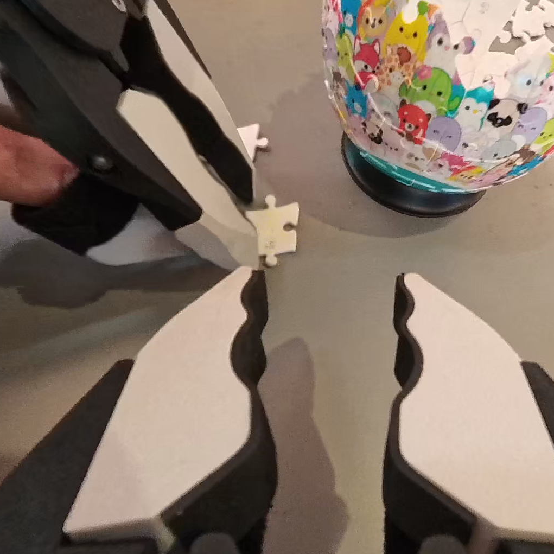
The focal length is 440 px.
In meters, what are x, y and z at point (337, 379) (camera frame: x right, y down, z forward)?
(0.029, 0.047, 0.193)

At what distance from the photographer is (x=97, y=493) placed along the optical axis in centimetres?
6.7

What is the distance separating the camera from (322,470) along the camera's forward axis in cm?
17.4

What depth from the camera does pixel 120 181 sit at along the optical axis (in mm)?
136

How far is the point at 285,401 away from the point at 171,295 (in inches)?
2.86

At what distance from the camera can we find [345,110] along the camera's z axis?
0.632 ft

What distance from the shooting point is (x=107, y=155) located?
0.128m

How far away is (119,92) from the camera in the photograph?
13.7 cm

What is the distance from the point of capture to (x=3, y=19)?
4.29 inches

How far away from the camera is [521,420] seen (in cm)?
7.1

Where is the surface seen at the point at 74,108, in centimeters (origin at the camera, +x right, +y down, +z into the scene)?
(-4.8, -4.0, 12.0)

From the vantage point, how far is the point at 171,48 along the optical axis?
179 millimetres

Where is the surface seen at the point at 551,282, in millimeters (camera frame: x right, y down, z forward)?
(150, 4, 219)
